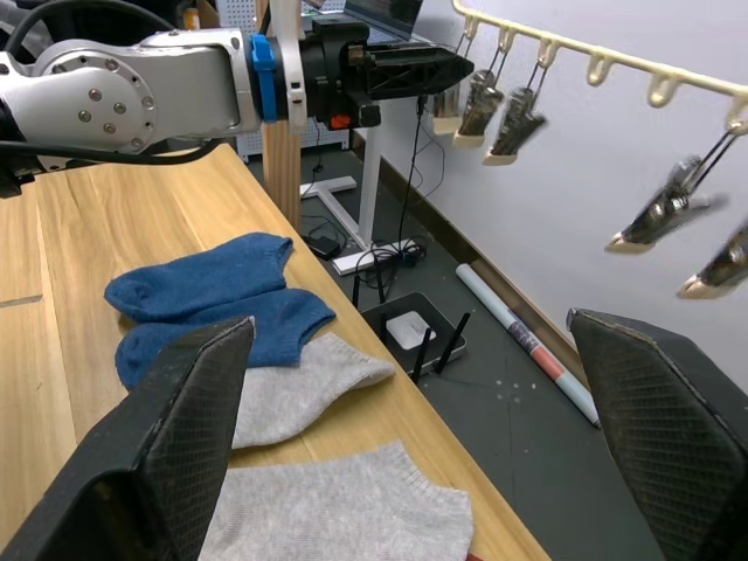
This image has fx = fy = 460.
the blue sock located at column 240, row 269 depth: 46.4 centimetres.
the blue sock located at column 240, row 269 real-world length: 17.5 centimetres.
